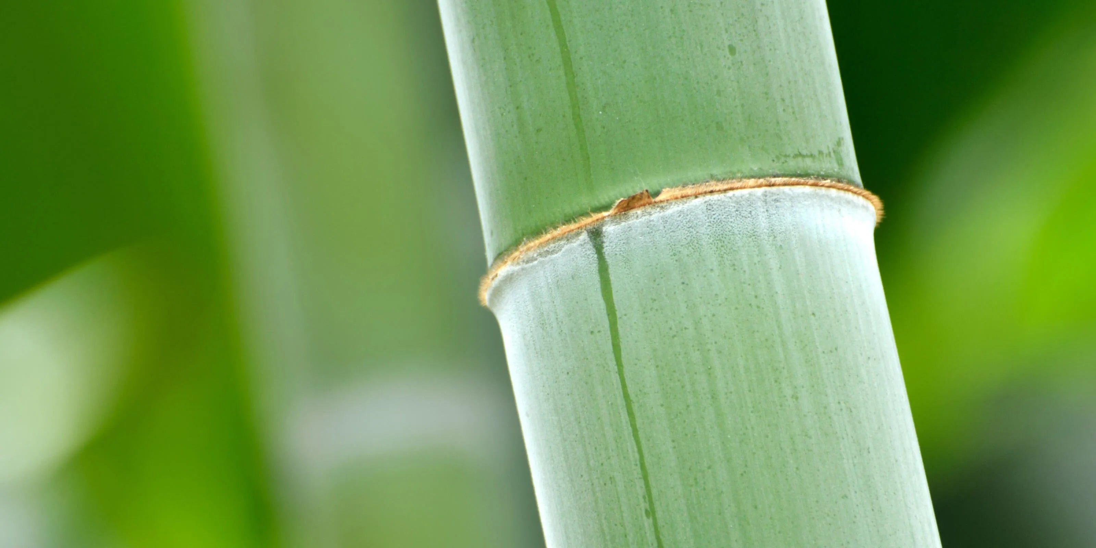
### Quick question, how long is the brown node ring?
A: 63 cm
B: 16 cm
C: 32 cm
D: 8 cm
D

### What's the depth to the brown node ring?
A: 52 cm
B: 109 cm
C: 233 cm
D: 24 cm
D

